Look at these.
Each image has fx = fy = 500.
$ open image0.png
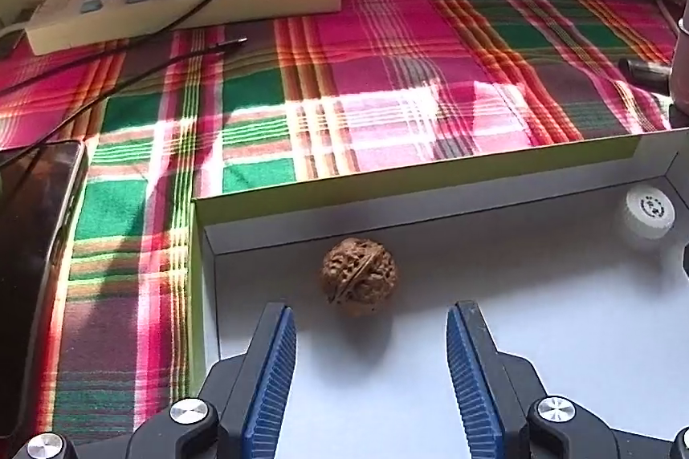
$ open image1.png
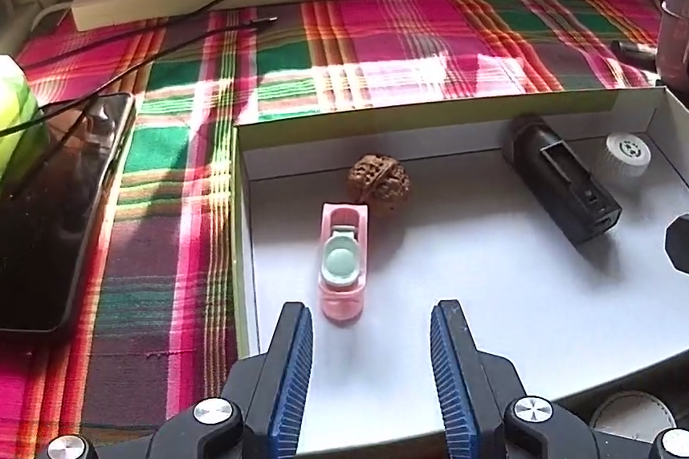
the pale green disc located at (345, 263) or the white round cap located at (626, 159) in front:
the pale green disc
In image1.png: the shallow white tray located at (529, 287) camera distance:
20 centimeters
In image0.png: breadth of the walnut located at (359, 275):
3 centimeters
